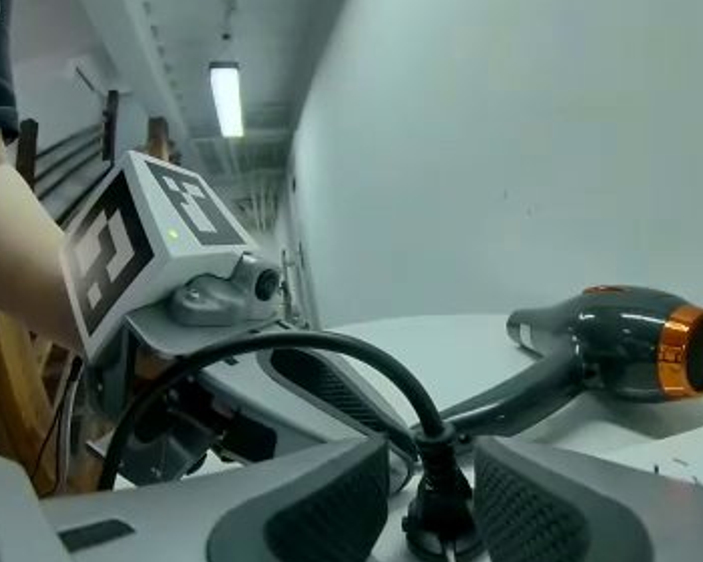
I need to know: is the point at (x=396, y=19) over 200 centimeters from the camera? Write 1 for yes and 0 for no. Answer: 0
I need to know: is the black plug seen at (x=438, y=516) over 7 centimeters from the camera? Write 1 for yes and 0 for no. Answer: 1
I need to know: is the point at (x=338, y=221) over 80 centimeters from the camera? Write 1 for yes and 0 for no. Answer: 1
